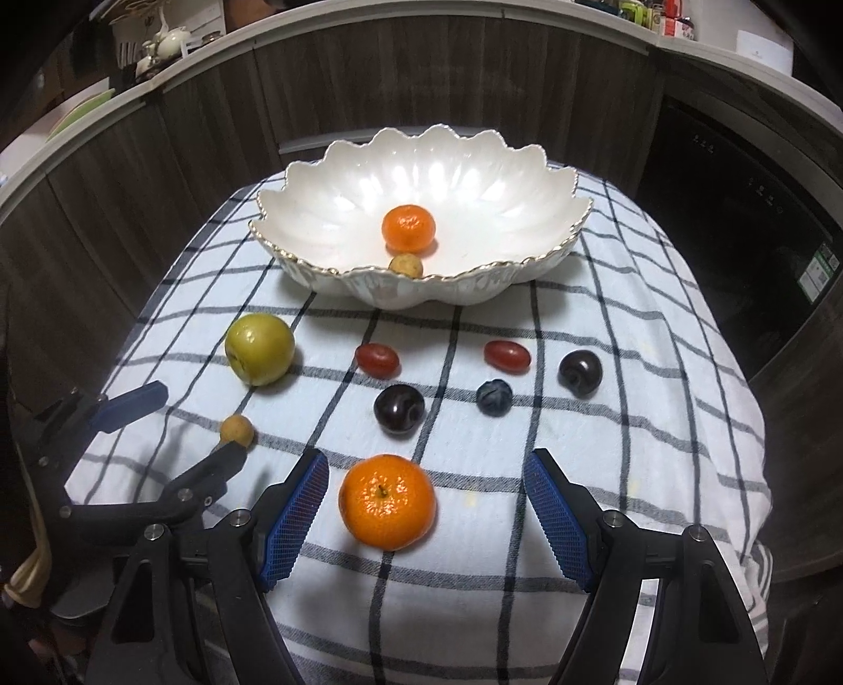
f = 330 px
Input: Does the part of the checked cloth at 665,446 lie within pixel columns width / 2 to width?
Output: Yes
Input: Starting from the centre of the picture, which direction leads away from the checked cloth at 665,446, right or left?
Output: Left
